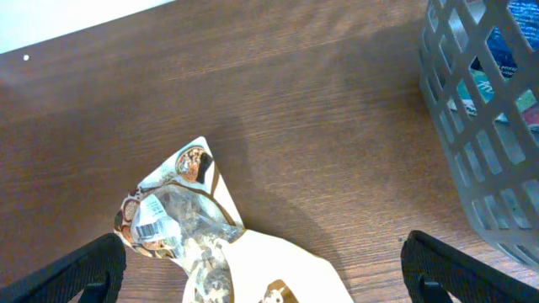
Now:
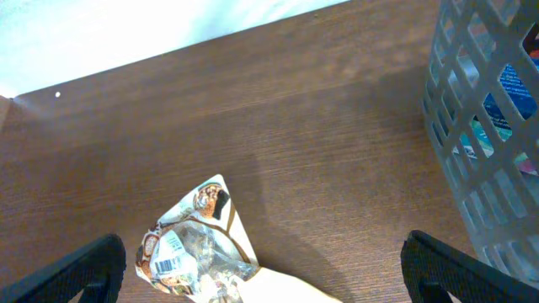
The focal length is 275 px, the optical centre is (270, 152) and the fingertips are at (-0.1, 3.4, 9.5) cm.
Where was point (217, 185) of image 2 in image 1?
[200, 148]
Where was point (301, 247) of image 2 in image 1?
[289, 209]
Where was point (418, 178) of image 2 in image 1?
[408, 137]
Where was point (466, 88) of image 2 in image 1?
[470, 27]
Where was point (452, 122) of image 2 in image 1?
[450, 71]
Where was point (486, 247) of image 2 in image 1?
[476, 201]
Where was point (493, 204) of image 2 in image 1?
[488, 154]
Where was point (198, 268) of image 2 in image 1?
[181, 232]
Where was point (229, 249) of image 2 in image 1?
[214, 212]
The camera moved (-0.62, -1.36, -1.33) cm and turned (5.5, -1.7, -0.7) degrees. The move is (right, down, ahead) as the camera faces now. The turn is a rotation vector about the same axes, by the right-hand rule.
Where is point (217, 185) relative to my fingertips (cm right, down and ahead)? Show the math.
Match in image 1: (200, 148)
Lens distortion: small, but there's too little parallax to triangulate reliably
Depth by eye ≈ 28.4 cm
Right of the camera = (x − centre x) × depth / focal length = (217 − 270) × 28.4 / 275 = -5.5 cm
Down from the camera = (y − centre y) × depth / focal length = (185 − 152) × 28.4 / 275 = 3.4 cm
From the fingertips = (right, down, depth) − fingertips = (-5.5, 3.4, 28.4) − (-0.1, 3.4, 9.5) = (-5.4, 0.0, 18.9) cm
Between the fingers? no
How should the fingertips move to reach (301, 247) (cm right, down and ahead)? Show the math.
Match in image 1: (289, 209)
Lens distortion: small
With the camera's turn undone = (289, 209) rotated by (-5.5, 1.7, 0.7) degrees = (297, 238)
Parallax in y = 238 − 247 = -9 px, too small to triangulate
Depth by eye ≈ 27.6 cm
Right of the camera = (x − centre x) × depth / focal length = (301 − 270) × 27.6 / 275 = 3.1 cm
Down from the camera = (y − centre y) × depth / focal length = (247 − 152) × 27.6 / 275 = 9.5 cm
From the fingertips = (right, down, depth) − fingertips = (3.1, 9.5, 27.6) − (-0.1, 3.4, 9.5) = (3.2, 6.1, 18.1) cm
Between the fingers? no
